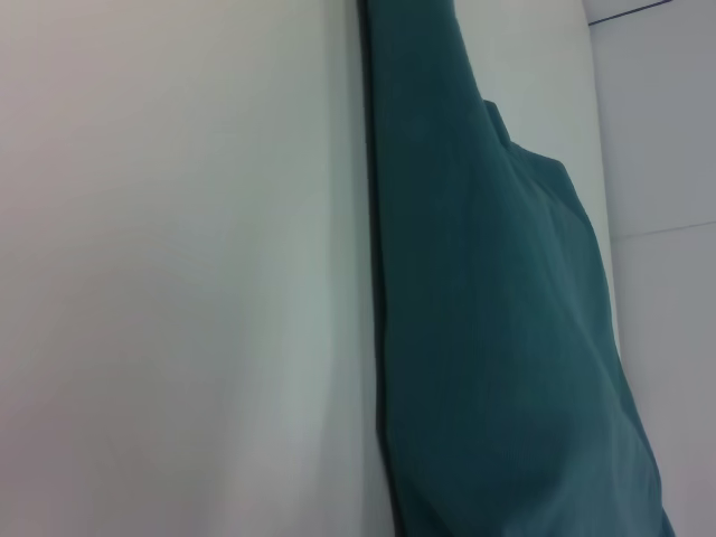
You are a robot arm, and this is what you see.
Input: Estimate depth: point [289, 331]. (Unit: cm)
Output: That's 16.6 cm.
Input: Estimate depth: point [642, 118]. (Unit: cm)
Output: That's 96.7 cm.
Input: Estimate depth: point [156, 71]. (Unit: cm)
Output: That's 13.7 cm.
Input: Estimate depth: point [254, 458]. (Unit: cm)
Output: That's 14.6 cm.
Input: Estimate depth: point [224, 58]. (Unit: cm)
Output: That's 15.9 cm.
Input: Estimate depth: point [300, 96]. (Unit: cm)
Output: That's 19.0 cm.
